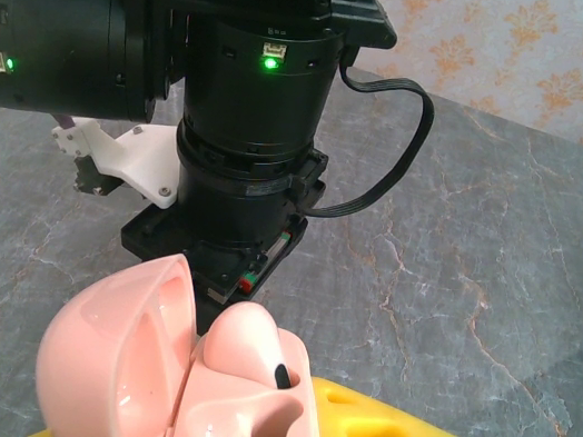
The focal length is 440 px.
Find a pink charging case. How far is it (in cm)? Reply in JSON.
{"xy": [134, 405], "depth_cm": 6.0}
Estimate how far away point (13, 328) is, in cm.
28.6
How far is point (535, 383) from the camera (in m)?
0.295
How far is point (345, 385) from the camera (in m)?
0.281
